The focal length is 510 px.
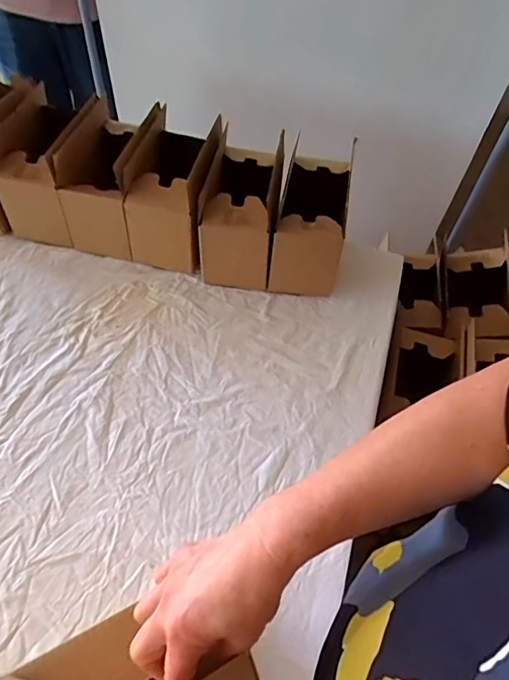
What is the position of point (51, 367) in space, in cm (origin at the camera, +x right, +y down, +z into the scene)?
(-30.2, 4.1, 75.5)

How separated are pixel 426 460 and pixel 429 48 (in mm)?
605

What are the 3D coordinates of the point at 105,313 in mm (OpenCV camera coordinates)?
(-241, -42, 823)

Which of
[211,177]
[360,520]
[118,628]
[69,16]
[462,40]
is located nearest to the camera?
[360,520]

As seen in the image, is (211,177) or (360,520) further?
(211,177)

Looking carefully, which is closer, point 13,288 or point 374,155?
point 13,288

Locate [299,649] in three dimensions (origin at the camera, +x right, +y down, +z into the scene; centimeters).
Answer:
(4.9, 33.7, 55.4)

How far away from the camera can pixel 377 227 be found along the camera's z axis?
1.263 meters

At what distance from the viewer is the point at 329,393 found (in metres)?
0.755

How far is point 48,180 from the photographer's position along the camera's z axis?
800 mm

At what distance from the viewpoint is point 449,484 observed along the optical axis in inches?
13.64

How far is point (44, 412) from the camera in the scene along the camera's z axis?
712 mm

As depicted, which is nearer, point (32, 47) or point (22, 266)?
point (22, 266)

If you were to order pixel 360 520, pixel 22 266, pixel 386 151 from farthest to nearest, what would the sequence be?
1. pixel 386 151
2. pixel 22 266
3. pixel 360 520

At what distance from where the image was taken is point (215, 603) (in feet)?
1.085

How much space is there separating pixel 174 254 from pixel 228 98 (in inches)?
22.71

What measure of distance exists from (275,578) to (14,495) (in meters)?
0.439

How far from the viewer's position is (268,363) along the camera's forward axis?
30.83 inches

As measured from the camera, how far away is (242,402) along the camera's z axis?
73.8 centimetres

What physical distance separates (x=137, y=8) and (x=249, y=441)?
1.023 m

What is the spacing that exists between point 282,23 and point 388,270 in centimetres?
45.7

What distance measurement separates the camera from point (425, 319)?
0.956 metres

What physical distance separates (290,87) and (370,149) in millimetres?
202
